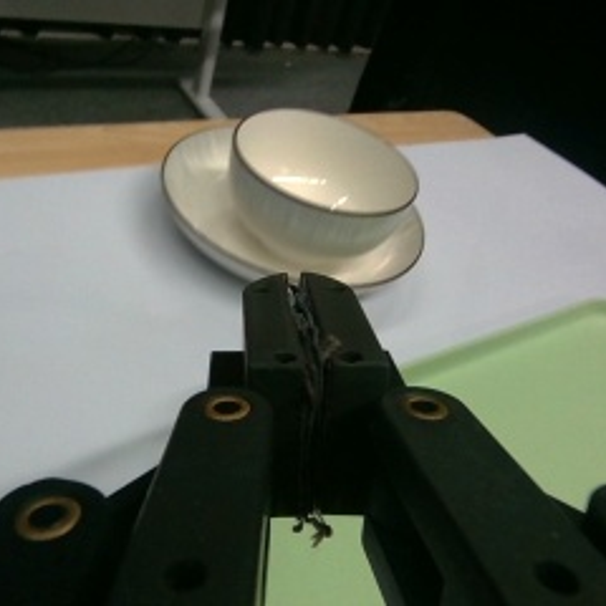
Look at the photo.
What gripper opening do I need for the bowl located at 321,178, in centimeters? 11.2 cm
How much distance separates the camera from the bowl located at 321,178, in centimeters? 37.0 cm
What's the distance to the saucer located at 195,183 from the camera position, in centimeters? 38.4 cm
